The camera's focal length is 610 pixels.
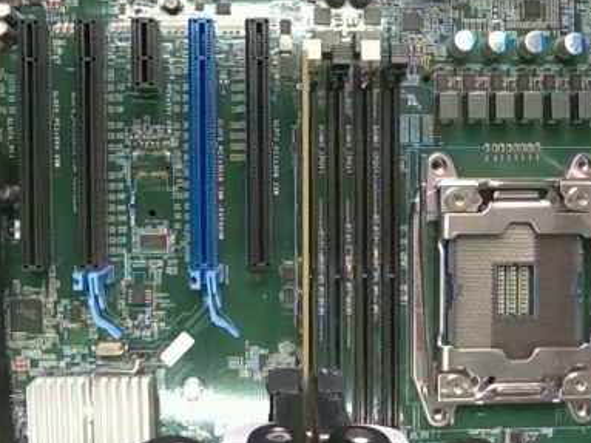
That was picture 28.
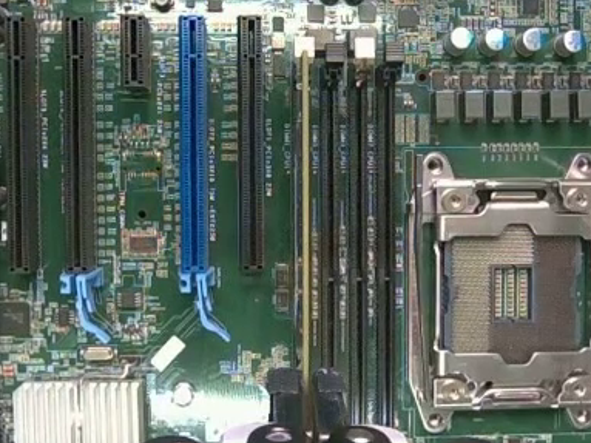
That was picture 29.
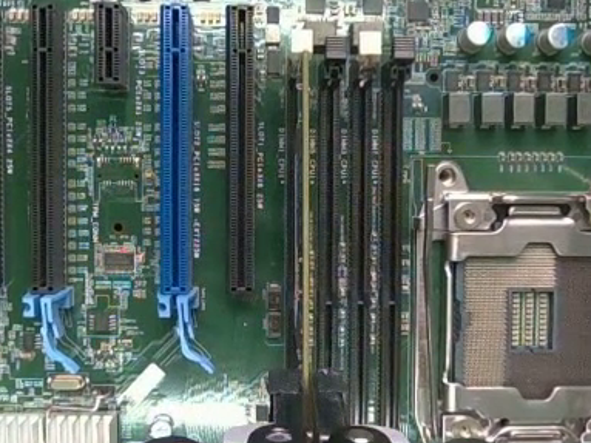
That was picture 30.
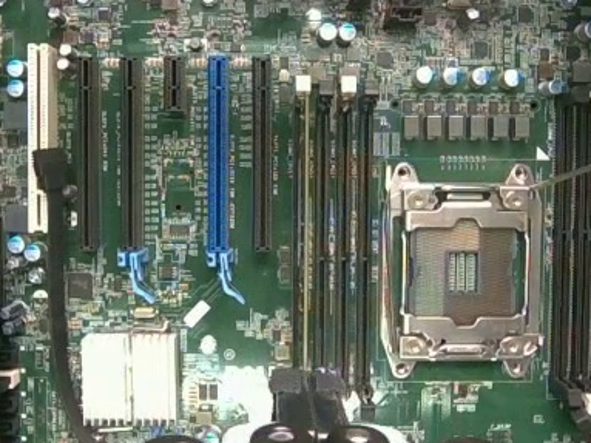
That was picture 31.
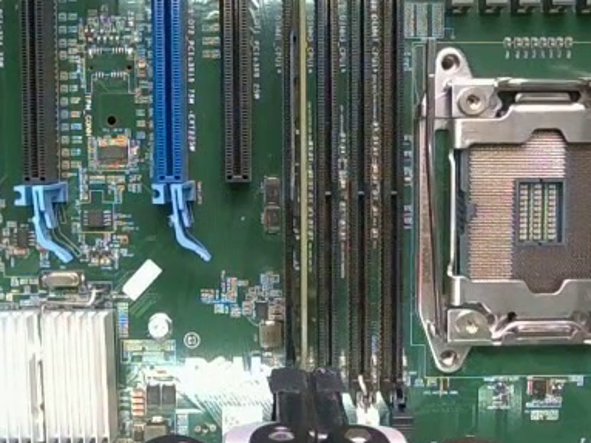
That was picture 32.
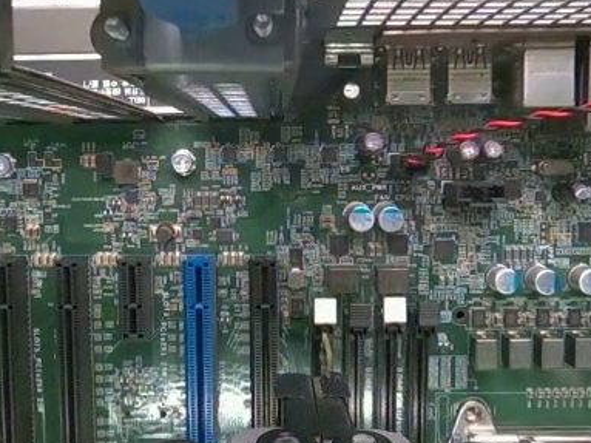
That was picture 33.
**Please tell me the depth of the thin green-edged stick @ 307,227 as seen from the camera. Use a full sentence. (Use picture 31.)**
The thin green-edged stick @ 307,227 has a depth from the camera of 29.3 cm.

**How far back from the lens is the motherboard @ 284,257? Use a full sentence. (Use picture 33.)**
Seen from the camera, the motherboard @ 284,257 lies at a depth of 19.9 cm.

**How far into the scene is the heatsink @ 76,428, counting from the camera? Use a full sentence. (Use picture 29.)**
Measured from the camera, the heatsink @ 76,428 is 21.7 cm away.

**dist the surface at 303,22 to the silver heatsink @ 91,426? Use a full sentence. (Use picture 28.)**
From the surface at 303,22 to the silver heatsink @ 91,426 it is 16.9 cm.

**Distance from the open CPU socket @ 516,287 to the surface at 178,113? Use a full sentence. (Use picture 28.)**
The Euclidean distance from the surface at 178,113 to the open CPU socket @ 516,287 measures 14.4 cm.

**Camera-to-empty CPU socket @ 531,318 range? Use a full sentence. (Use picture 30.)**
The empty CPU socket @ 531,318 lies at roughly 20.8 cm from the camera.

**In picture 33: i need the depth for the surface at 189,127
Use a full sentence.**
The camera is separated from the surface at 189,127 by 19.4 cm.

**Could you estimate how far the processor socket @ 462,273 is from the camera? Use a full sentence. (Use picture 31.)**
Seen from the camera, the processor socket @ 462,273 lies at a depth of 30.0 cm.

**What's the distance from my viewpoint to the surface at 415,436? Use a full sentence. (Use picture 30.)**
Relative to the camera, the surface at 415,436 sits at a depth of 20.8 cm.

